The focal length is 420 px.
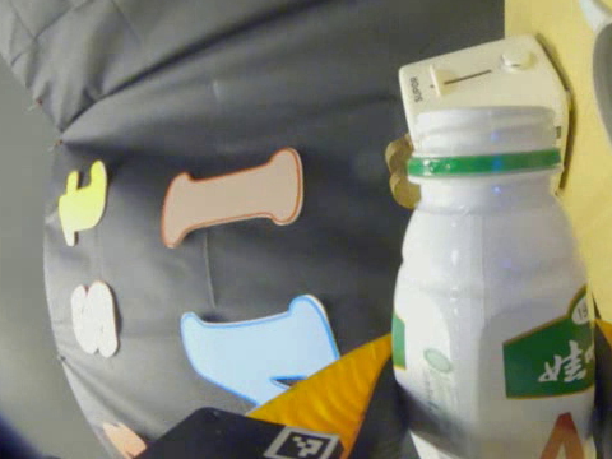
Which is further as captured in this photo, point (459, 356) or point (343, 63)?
point (343, 63)

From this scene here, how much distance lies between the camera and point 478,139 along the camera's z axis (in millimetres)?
79

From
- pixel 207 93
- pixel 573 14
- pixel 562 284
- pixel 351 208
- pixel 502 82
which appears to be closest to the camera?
pixel 562 284

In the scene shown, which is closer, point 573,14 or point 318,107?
point 573,14

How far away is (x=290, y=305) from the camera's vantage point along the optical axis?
621 mm

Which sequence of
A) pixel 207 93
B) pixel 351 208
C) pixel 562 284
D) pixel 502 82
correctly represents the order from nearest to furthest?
pixel 562 284 → pixel 502 82 → pixel 351 208 → pixel 207 93

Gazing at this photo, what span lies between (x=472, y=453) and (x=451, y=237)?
0.07 meters

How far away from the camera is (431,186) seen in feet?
0.29

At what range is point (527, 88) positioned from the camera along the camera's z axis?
1.045ft

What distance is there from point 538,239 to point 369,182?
0.57 metres

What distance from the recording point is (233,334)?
0.65 meters

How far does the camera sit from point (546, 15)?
0.33 meters

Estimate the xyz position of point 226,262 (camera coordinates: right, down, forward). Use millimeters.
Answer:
(-141, 65, 701)

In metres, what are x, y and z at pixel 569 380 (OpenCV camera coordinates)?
(0.056, 0.045, 0.079)

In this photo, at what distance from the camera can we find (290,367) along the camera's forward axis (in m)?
0.59

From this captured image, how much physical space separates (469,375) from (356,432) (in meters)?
0.03

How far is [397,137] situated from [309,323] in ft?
1.18

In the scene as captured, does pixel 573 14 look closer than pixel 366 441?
No

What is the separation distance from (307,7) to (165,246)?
1.913ft

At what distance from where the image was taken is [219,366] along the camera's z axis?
25.48 inches

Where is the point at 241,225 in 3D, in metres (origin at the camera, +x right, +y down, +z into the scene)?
(-0.113, -0.005, 0.713)

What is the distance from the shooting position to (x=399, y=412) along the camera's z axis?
10.6cm

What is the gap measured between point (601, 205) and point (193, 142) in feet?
2.51
